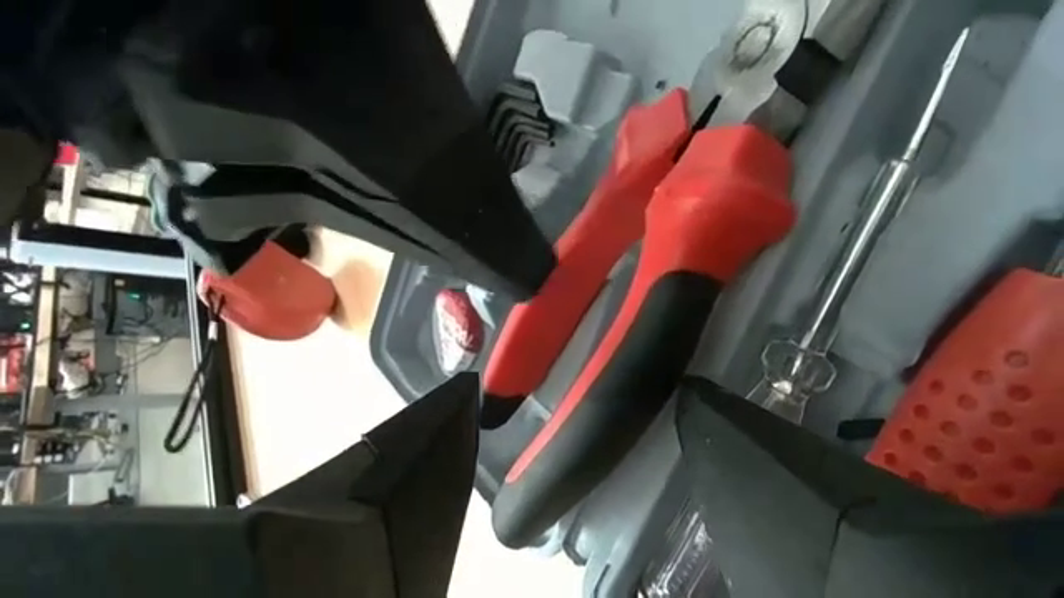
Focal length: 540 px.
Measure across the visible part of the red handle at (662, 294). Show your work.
Real size ~ 9.3 cm
Edges: (496, 529), (772, 139)
Size in the image = sqrt((772 - 496)**2 + (529 - 139)**2) = 478 px
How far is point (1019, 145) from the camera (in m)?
0.083
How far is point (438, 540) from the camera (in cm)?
7.0
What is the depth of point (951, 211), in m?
0.088
